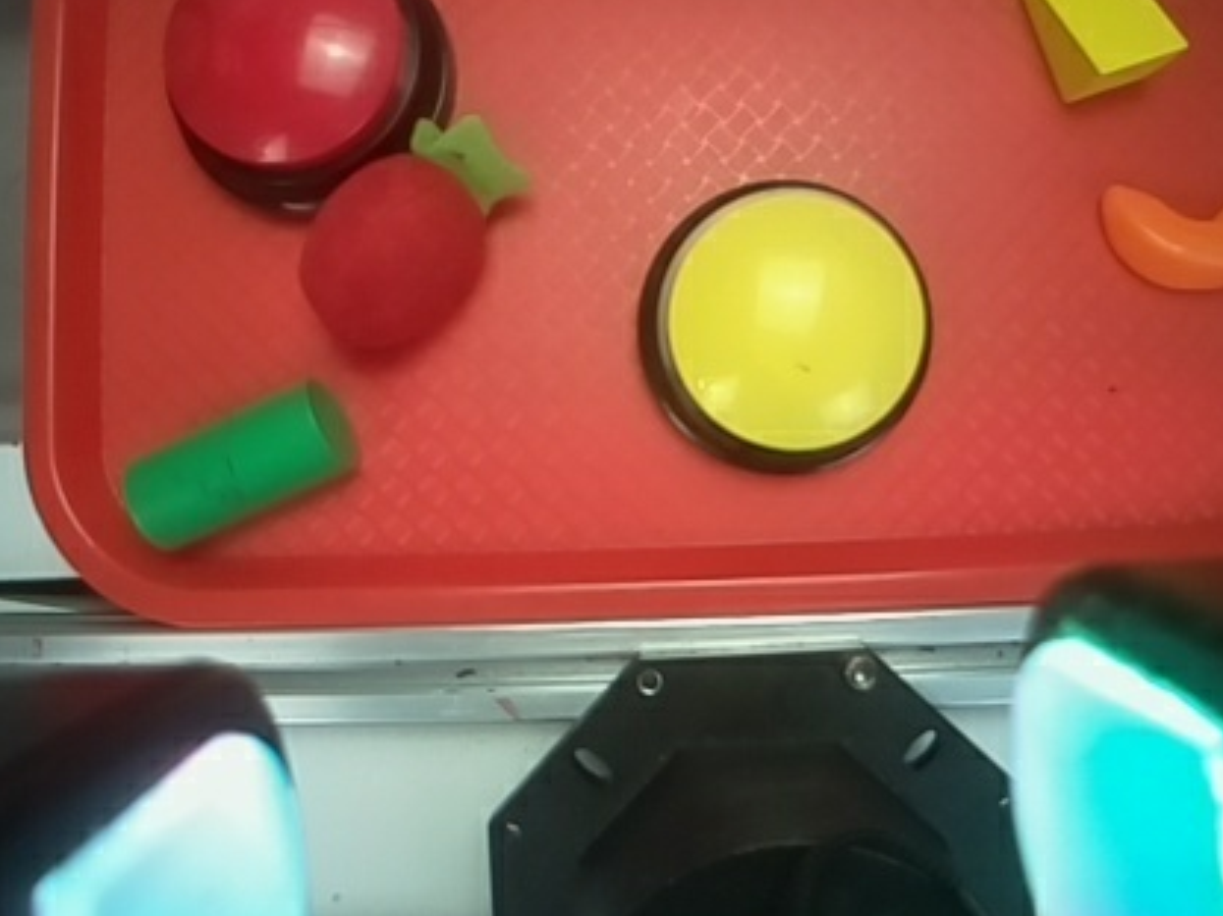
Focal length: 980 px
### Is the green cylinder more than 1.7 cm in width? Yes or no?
yes

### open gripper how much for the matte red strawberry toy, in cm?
Looks like 5 cm.

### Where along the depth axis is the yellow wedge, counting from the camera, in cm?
Estimated at 28 cm.

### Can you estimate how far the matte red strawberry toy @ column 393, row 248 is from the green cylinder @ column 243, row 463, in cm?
They're about 7 cm apart.

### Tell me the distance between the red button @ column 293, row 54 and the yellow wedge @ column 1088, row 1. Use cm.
Just about 23 cm.

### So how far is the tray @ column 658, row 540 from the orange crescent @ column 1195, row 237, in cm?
About 18 cm apart.

